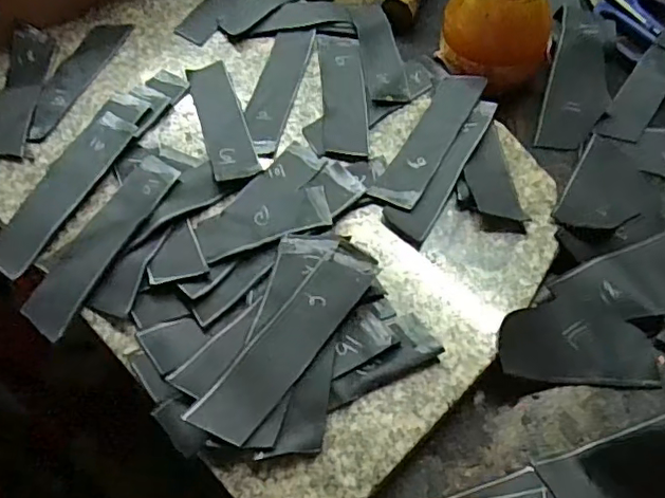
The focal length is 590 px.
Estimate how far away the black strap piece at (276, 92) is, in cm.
41.5
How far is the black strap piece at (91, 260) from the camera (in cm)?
33.3
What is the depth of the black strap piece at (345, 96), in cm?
40.4
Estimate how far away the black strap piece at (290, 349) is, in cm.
29.4
